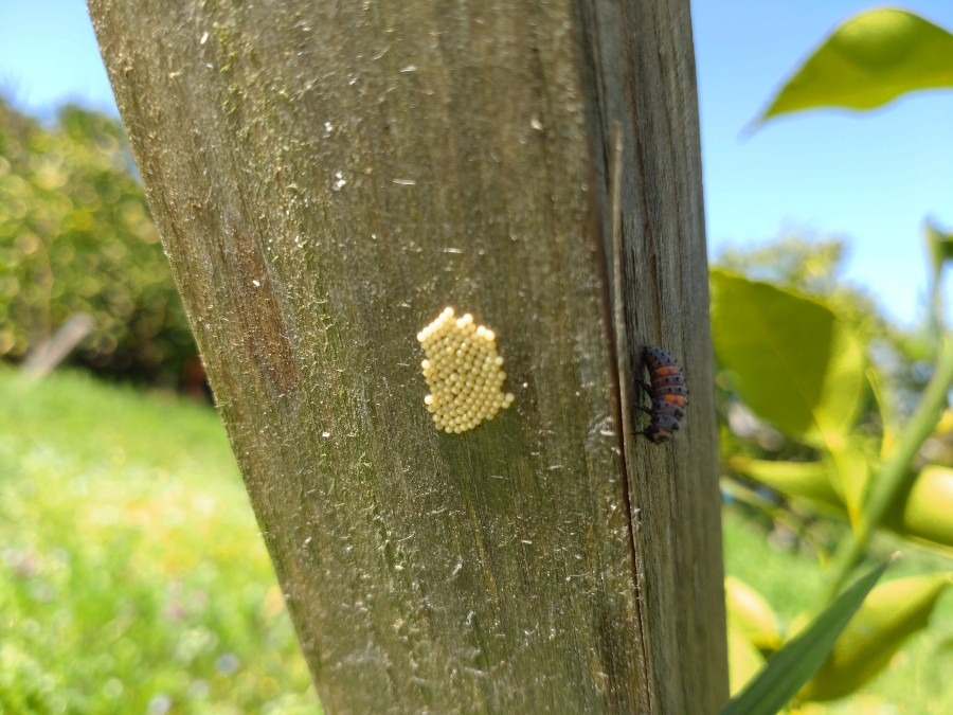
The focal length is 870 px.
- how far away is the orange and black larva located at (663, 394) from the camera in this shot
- 3.4 in.
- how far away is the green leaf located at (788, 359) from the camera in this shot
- 5.0 in.
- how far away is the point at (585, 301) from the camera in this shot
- 3.2 in.
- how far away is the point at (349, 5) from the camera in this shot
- 3.1 in.
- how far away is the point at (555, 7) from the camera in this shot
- 2.9 in.
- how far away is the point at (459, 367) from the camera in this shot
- 3.4 in.
